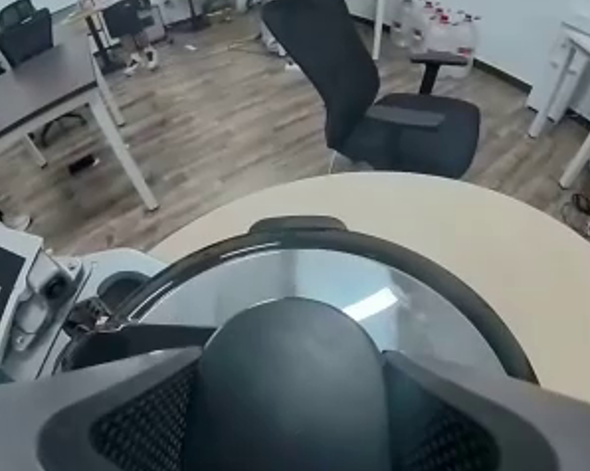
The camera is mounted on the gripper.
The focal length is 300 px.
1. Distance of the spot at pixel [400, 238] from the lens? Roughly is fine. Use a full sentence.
The distance from the camera to the spot at pixel [400, 238] is 0.5m.
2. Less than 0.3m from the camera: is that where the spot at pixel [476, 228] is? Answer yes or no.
No.
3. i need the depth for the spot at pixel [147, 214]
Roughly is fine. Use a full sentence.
The range from the camera to the spot at pixel [147, 214] is 1.6m.
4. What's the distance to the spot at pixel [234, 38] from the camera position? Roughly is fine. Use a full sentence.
From the lens, the spot at pixel [234, 38] is about 3.2m away.
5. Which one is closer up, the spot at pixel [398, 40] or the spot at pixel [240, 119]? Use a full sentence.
Of the spot at pixel [398, 40] and the spot at pixel [240, 119], the shallower in depth is the spot at pixel [240, 119].
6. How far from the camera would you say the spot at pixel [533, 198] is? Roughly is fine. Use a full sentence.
The distance between the lens and the spot at pixel [533, 198] is 1.4m.
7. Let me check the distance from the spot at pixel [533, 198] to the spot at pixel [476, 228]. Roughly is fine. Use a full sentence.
The Euclidean distance from the spot at pixel [533, 198] to the spot at pixel [476, 228] measures 1.4m.
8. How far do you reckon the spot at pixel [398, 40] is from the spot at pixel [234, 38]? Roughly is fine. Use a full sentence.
As the crow flies, the spot at pixel [398, 40] to the spot at pixel [234, 38] is 1.9m.
